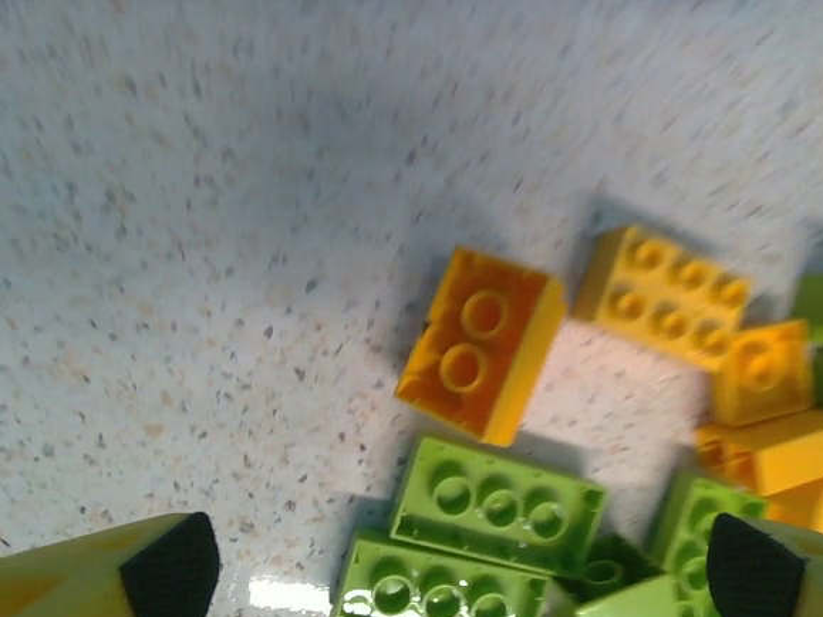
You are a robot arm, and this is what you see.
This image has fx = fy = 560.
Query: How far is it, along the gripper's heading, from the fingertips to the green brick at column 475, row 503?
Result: The green brick at column 475, row 503 is 0.064 meters ahead.
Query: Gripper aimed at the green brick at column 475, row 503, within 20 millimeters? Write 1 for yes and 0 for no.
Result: 0
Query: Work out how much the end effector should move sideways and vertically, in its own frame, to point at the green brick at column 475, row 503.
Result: It's 0.004 meters right and 0.052 meters down in the gripper's frame.
